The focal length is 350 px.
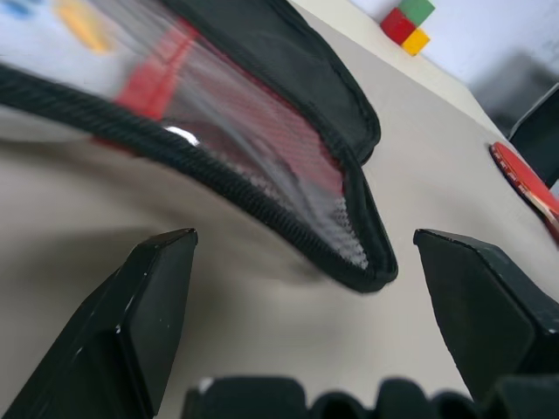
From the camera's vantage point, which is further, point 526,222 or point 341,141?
point 526,222

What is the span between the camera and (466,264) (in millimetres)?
77

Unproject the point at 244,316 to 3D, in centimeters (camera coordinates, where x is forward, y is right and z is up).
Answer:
(11.7, -1.2, -3.5)

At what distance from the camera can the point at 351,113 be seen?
11.04 inches

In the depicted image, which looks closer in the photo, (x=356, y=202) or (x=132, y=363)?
(x=132, y=363)

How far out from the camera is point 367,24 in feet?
1.92

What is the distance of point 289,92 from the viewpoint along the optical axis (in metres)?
0.23

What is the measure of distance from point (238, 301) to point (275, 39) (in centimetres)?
24.2

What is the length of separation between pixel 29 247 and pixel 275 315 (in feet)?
0.26

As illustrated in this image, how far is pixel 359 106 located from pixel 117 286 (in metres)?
0.27

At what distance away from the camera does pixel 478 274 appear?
0.07m

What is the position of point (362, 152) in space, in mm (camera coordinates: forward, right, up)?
(243, 59, 43)

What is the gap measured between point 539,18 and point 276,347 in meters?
0.99

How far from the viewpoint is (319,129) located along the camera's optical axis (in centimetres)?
21.4

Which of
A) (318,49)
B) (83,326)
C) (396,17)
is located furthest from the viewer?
(396,17)

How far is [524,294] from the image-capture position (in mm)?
63

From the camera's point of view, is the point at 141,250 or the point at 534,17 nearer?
the point at 141,250

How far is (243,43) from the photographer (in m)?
0.24

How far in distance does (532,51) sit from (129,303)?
1.07 metres

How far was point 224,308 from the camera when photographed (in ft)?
0.37

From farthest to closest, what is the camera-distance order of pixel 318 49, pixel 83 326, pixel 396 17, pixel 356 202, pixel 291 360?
1. pixel 396 17
2. pixel 318 49
3. pixel 356 202
4. pixel 291 360
5. pixel 83 326

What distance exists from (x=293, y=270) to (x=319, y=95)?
0.17 metres

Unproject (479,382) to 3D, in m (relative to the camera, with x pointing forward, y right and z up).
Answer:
(0.073, 0.043, -0.036)
